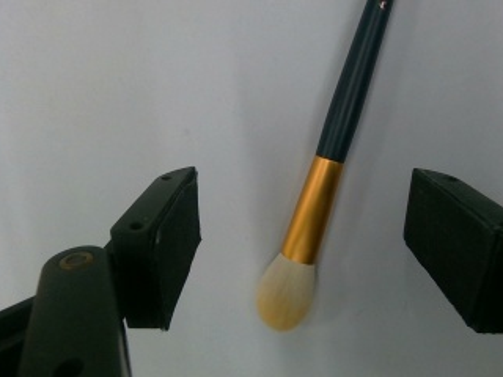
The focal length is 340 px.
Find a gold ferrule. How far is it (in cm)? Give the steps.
Position in the image: (307, 230)
Edges: (296, 262), (328, 160)
Size in pixels = sqrt((328 - 296)^2 + (262 - 160)^2) = 107 px
Real size ≈ 4.6 cm
Depth = focal length * real size / size in pixels = 340 * 4.6 / 107 = 14.6 cm
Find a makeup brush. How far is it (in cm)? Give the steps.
Position in the image: (286, 289)
Edges: (275, 329), (358, 23)
Size in pixels = sqrt((358 - 275)^2 + (329 - 23)^2) = 317 px
Real size ≈ 13.5 cm
Depth = focal length * real size / size in pixels = 340 * 13.5 / 317 = 14.5 cm
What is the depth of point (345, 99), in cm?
13.6
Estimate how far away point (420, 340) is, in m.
0.160
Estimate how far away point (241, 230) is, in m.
0.162
